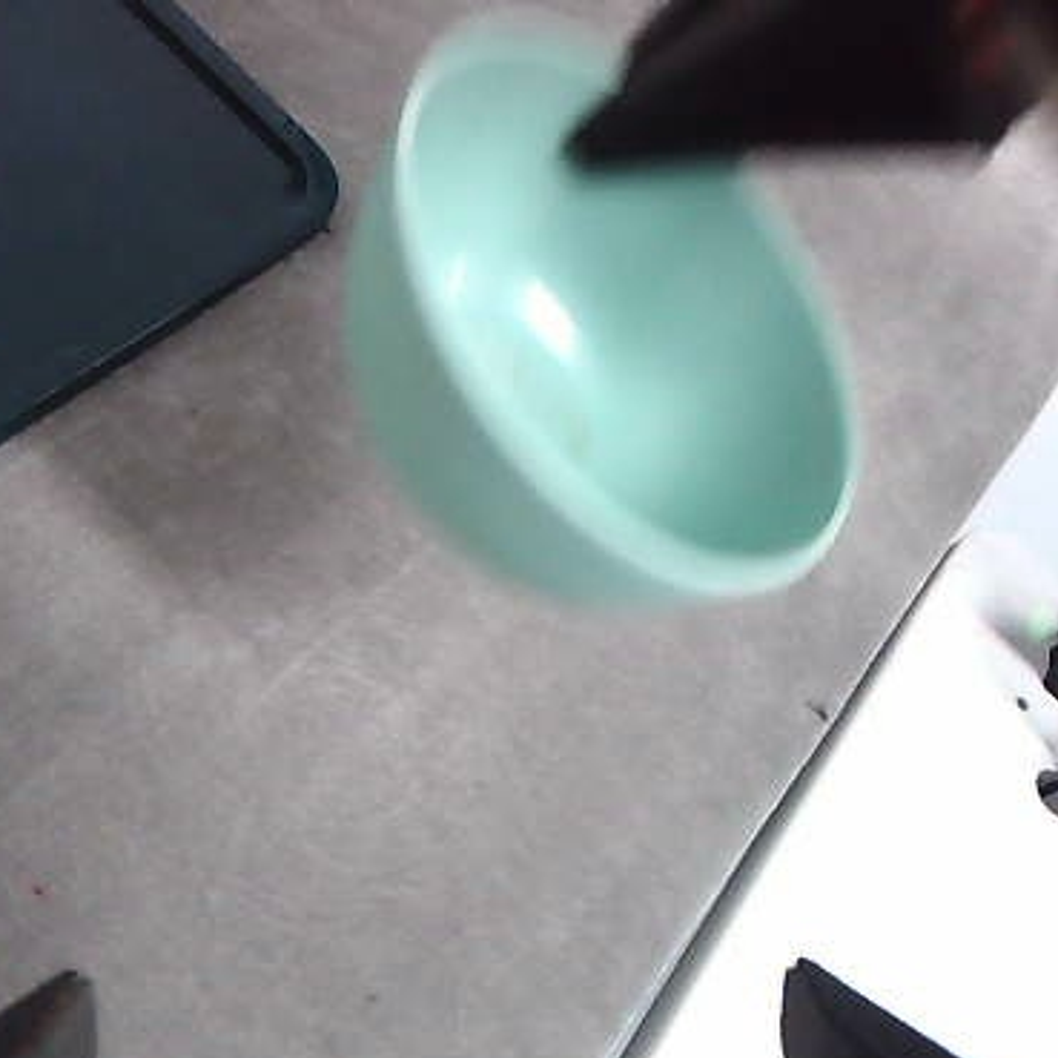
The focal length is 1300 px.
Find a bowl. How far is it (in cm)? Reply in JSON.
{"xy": [655, 345], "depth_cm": 34.8}
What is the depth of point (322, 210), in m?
0.462
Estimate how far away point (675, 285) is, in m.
0.339
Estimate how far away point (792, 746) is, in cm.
45.7
